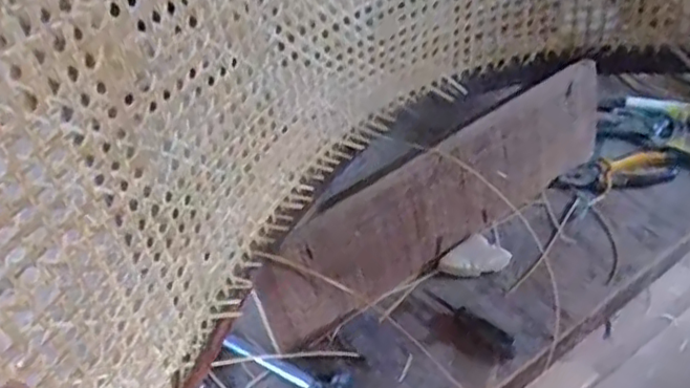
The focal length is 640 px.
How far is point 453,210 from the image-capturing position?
762 millimetres

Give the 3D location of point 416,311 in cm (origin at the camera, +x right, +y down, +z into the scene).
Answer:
(8.6, 14.1, 76.1)

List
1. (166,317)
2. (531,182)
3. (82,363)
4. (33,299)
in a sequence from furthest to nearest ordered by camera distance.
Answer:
1. (531,182)
2. (166,317)
3. (82,363)
4. (33,299)

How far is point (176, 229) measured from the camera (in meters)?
0.483

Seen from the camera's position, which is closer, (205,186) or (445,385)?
(205,186)

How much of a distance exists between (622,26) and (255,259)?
545mm

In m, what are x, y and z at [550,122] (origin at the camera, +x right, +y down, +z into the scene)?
(0.255, -0.089, 0.793)

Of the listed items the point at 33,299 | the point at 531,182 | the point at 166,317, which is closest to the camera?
the point at 33,299

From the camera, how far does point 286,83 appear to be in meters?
0.593

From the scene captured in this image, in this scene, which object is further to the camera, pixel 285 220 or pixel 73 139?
pixel 285 220

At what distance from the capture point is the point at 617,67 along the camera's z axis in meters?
0.860

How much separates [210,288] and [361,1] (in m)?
0.327

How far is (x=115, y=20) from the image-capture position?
0.398m

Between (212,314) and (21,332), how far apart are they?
0.203 meters

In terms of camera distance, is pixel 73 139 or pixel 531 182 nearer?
pixel 73 139

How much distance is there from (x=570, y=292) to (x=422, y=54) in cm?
33.1

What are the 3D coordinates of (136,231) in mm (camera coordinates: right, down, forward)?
(-143, 26, 439)

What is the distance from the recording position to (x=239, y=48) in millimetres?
520

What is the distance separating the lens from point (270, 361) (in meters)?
0.712

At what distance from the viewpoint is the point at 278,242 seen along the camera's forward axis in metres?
0.655

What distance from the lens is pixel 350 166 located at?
75.2 centimetres

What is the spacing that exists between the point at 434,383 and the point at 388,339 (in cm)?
7.2

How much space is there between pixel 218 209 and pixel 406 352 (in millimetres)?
300
